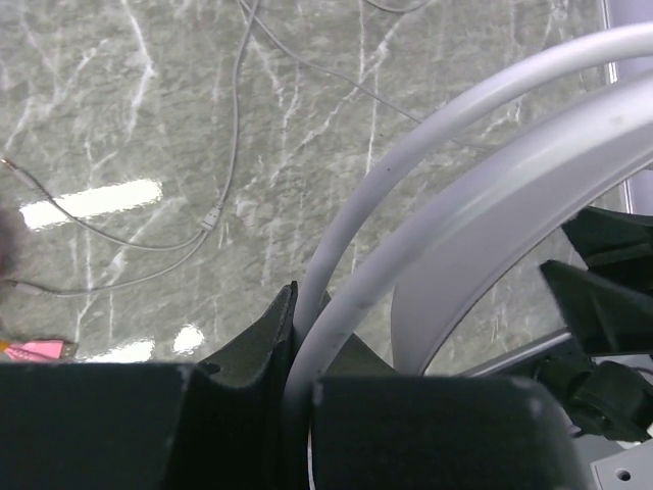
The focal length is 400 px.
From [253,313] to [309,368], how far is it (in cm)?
38.1

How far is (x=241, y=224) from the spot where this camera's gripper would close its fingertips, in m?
0.305

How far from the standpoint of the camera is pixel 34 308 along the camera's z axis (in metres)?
0.381

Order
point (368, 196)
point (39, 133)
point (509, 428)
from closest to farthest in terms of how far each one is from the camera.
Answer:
point (509, 428), point (368, 196), point (39, 133)

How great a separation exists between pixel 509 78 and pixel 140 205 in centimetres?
39.4

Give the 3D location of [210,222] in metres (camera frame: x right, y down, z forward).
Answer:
(-0.123, -0.027, 0.428)

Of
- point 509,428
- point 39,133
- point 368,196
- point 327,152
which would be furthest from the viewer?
point 327,152

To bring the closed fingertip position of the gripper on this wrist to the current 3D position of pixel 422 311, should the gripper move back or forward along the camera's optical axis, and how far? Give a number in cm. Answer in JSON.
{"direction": "back", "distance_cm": 4.5}

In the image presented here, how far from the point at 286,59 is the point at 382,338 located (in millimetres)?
350

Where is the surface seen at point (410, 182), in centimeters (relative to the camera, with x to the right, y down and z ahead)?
(10.8, -8.2, 50.3)

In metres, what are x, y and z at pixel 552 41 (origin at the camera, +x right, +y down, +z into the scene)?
(0.324, -0.294, 0.562)

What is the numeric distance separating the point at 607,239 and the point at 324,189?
28.0 centimetres

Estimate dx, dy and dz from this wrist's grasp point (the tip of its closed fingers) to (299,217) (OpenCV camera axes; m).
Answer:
(-0.024, -0.052, 0.311)

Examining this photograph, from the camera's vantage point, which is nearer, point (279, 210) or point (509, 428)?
point (509, 428)

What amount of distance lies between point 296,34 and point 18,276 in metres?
0.377

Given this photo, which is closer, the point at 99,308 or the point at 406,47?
the point at 99,308

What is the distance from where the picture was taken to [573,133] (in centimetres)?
6.7

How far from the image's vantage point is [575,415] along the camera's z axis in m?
0.487

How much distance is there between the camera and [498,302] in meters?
0.561

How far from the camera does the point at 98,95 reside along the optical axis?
386 millimetres

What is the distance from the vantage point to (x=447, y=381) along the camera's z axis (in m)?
0.034

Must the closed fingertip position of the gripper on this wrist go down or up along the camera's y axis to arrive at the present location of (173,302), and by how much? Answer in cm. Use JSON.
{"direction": "down", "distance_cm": 4.1}

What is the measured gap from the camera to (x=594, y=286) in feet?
0.896

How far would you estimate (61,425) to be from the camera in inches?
1.25

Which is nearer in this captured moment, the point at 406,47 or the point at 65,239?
the point at 65,239

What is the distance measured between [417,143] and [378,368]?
0.051 m

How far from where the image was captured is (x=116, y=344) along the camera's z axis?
0.407 meters
